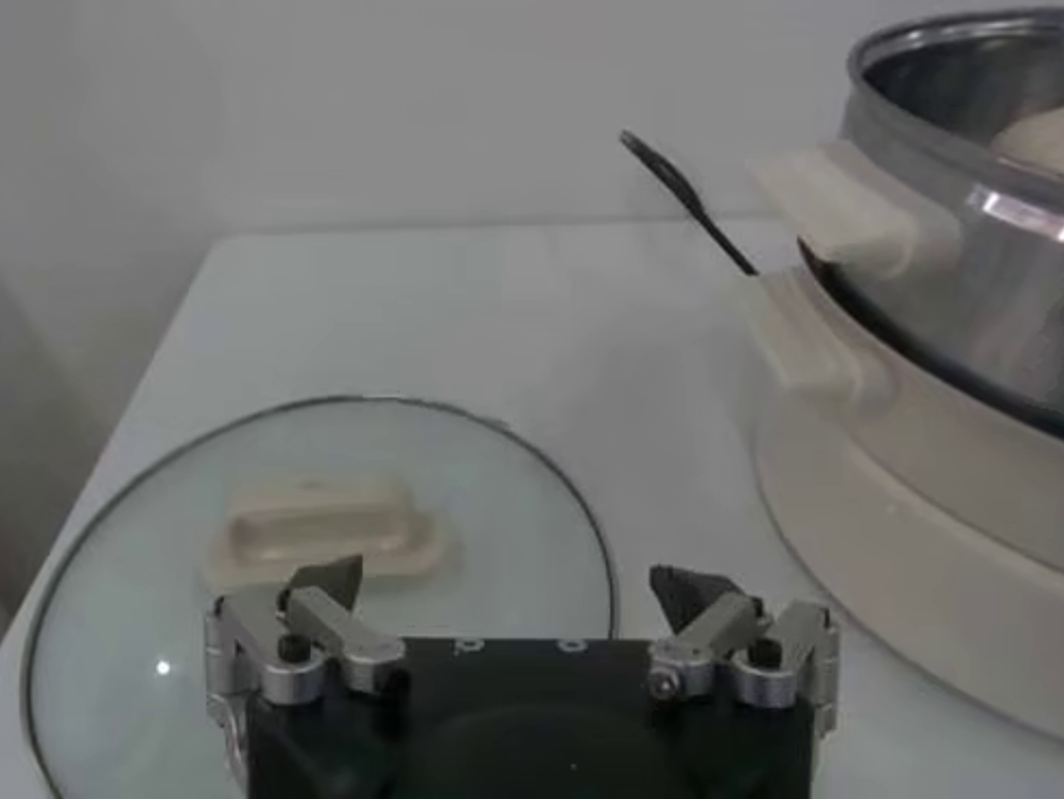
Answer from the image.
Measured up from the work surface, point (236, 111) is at 11 centimeters.
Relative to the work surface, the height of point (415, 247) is 0 centimeters.
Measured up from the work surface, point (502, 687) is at 19 centimeters.
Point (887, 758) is 0 centimeters above the work surface.
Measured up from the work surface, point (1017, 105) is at 19 centimeters.
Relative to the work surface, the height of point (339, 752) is 20 centimeters.
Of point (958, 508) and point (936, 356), point (936, 356) is higher.
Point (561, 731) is 19 centimeters above the work surface.
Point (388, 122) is 10 centimeters above the work surface.
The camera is 30 centimeters above the work surface.
